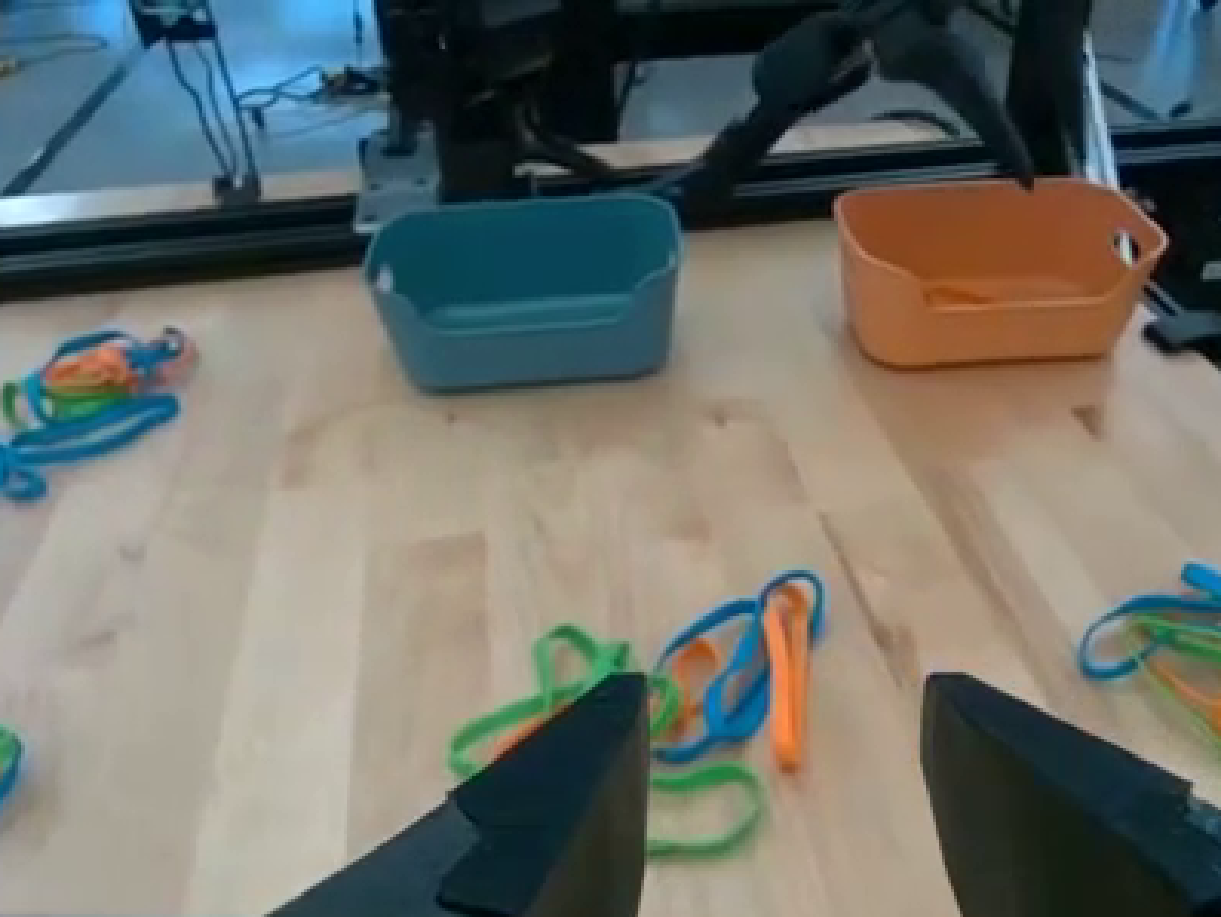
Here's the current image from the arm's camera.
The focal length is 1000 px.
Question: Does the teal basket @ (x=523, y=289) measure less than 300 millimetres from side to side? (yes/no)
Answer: yes

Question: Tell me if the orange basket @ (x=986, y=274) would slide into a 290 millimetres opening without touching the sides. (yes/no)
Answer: yes

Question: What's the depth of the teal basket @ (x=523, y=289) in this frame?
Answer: 551 millimetres

